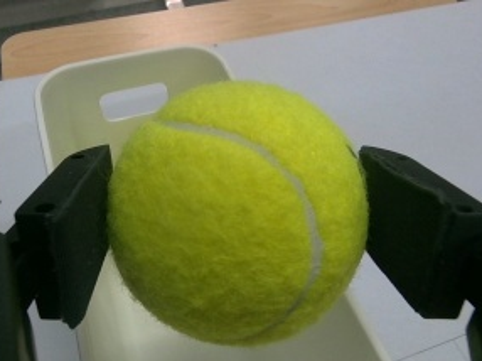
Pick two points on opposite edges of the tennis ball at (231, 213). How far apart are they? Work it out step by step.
Physical size ≈ 6.6 cm
Edges: (108, 213), (366, 213)
Size in the image = 366 - 108 = 258 px
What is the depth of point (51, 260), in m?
0.076
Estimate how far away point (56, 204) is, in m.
0.077
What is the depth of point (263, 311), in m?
0.083
